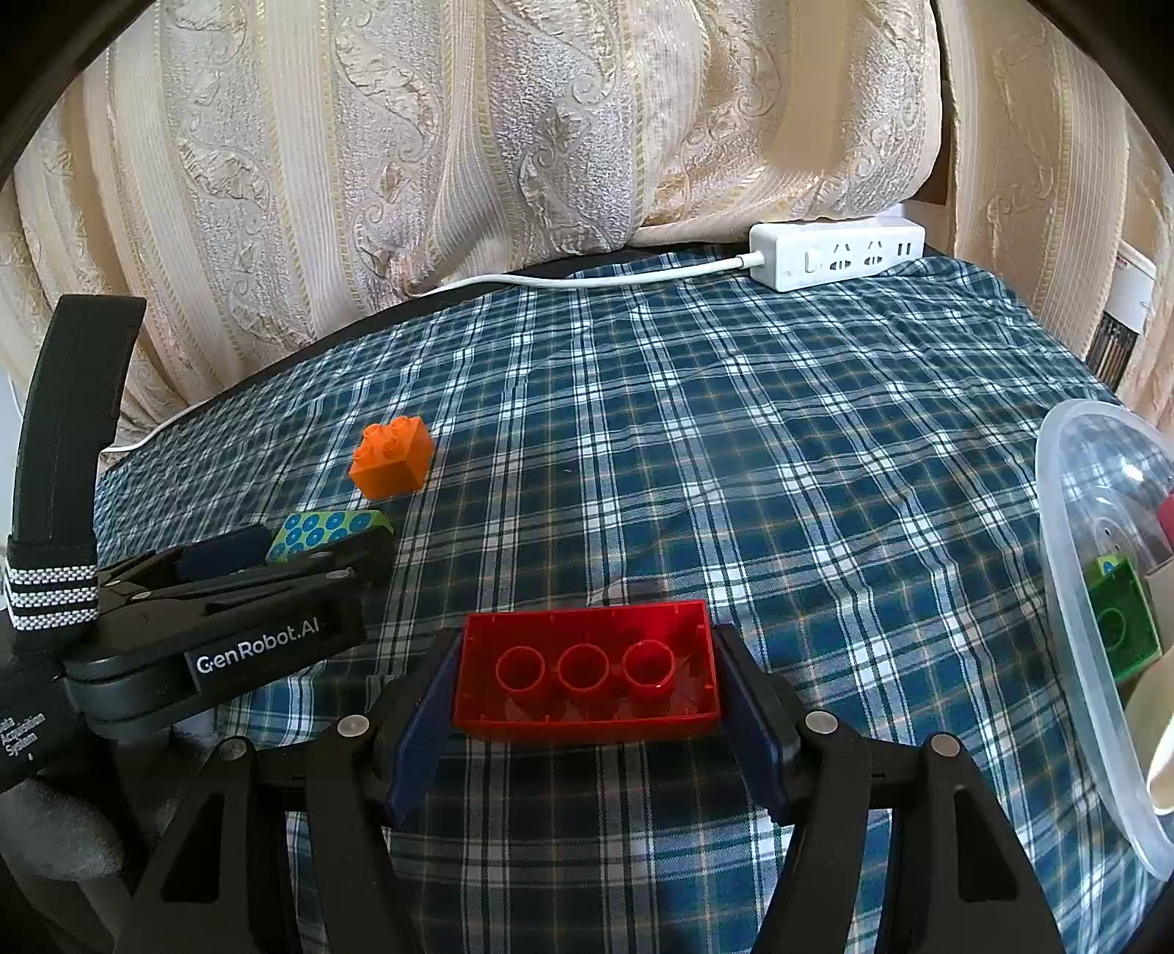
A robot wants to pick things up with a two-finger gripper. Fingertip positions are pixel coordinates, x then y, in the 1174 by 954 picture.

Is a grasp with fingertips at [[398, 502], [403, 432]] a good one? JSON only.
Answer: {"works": true}

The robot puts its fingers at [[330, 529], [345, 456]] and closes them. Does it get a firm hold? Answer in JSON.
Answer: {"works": false, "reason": "misses"}

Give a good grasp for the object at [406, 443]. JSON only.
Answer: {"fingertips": [[402, 504], [429, 420]]}

